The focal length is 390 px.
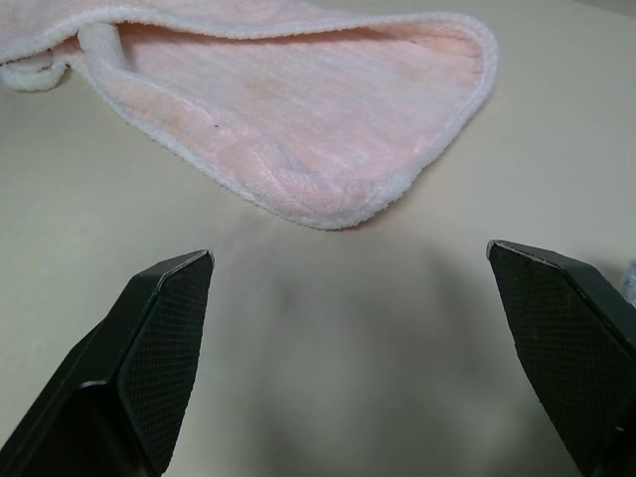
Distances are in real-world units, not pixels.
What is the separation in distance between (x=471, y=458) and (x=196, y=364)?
0.251 feet

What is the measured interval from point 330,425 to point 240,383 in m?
0.030

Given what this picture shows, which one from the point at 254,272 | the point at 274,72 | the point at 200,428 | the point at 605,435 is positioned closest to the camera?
the point at 605,435

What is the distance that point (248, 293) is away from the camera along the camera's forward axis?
146 mm

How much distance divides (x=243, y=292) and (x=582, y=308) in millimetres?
108

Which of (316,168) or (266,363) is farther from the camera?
(316,168)

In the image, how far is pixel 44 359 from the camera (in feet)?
0.421

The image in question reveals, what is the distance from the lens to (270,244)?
0.527 feet

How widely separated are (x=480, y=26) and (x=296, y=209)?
210mm

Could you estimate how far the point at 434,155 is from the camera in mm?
190

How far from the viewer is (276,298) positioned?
14.5 cm

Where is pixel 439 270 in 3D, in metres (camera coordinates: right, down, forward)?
(0.048, 0.012, 0.148)

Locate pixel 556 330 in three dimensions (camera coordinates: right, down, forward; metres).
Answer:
(0.046, 0.017, 0.073)

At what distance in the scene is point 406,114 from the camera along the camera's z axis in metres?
0.213

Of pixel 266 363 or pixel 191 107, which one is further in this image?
pixel 191 107

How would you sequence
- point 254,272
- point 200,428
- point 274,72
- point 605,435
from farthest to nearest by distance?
point 274,72
point 254,272
point 200,428
point 605,435

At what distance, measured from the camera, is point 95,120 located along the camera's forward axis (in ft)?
0.675

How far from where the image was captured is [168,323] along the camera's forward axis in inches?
2.82

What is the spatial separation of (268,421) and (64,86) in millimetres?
221

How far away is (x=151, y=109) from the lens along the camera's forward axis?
205 mm

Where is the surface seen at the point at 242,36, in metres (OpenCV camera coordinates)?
(-0.046, -0.133, 0.256)

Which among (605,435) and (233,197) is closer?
(605,435)
